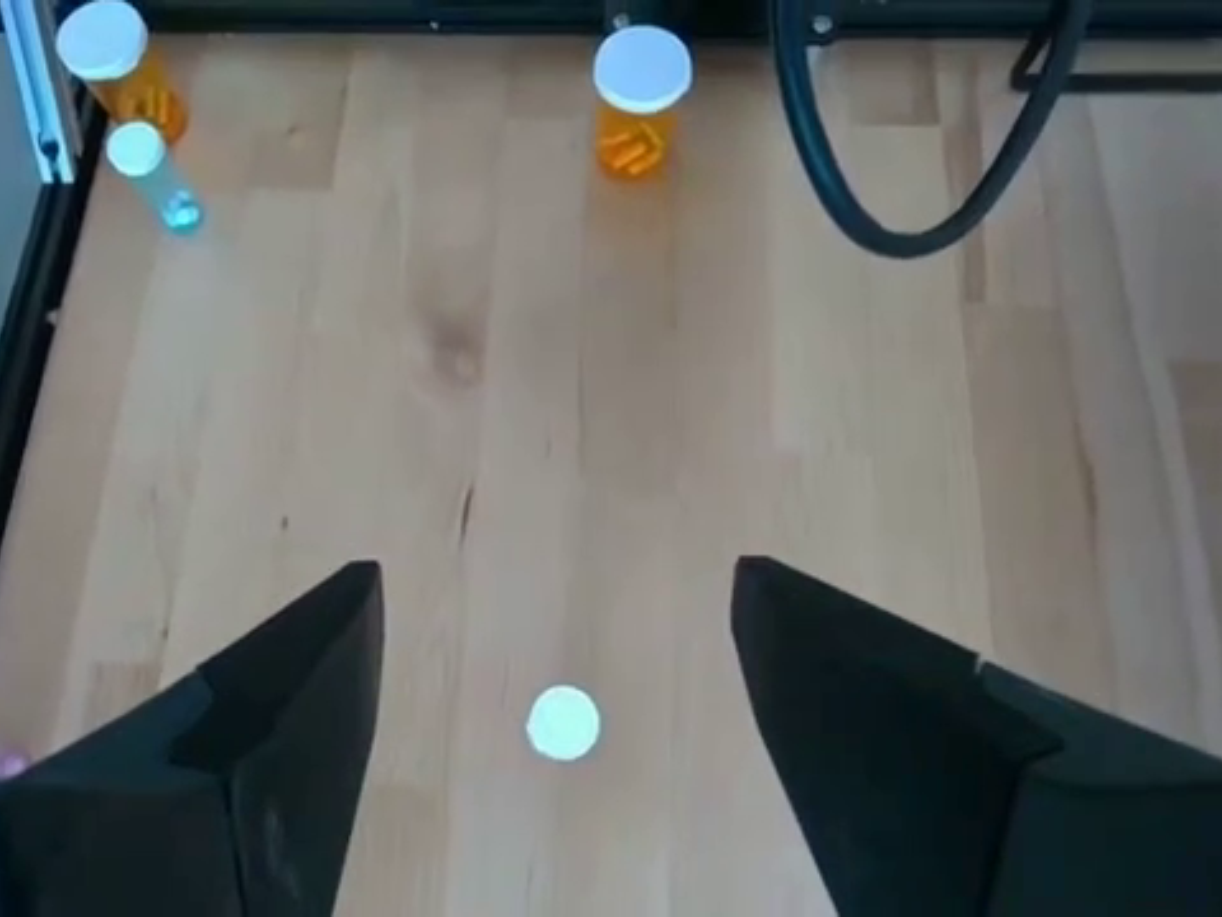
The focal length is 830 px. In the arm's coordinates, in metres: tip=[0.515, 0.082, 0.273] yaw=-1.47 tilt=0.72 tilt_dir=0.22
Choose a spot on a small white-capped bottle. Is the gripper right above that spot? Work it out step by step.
Small white-capped bottle: pixel (566, 727)
Going straight down, the gripper lands at: (579, 700)
Error right in the picture ~ -0.005 m
Error up in the picture ~ -0.010 m
Picture right, in the arm's axes = (cos(yaw), sin(yaw)) = (cos(-1.47), sin(-1.47)) = (0.101, -0.995)
Picture up, in the arm's axes = (-sin(yaw), cos(yaw)) = (0.995, 0.101)
Move = error right * picture right + error up * picture up = -0.005 * (0.101, -0.995) + (-0.010) * (0.995, 0.101) = (-0.010, 0.004) m
Goal = tip + move = (0.515, 0.082) + (-0.010, 0.004) = (0.505, 0.086) m
Distance to move = sqrt((-0.010)**2 + 0.004**2) = 0.011 m
Lined up (within 0.02 m)? 0.011 < 0.02, so yes
